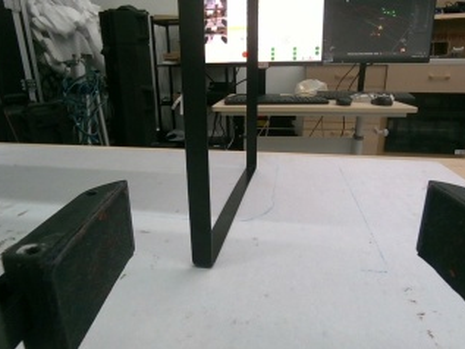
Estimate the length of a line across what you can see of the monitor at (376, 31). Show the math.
Actual size ≈ 46.8 cm
Edges: (323, 31), (431, 31)
Size in pixels = 431 − 323 = 108 px
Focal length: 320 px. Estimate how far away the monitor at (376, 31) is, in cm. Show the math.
Depth = focal length × actual size / size in pixels = 320 × 46.8 / 108 = 138.7 cm
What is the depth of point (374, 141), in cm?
224.9
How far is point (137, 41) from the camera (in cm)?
224.9
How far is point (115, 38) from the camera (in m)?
2.174
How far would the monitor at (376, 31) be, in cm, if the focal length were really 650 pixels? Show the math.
Depth = focal length × actual size / size in pixels = 650 × 46.8 / 108 = 281.7 cm
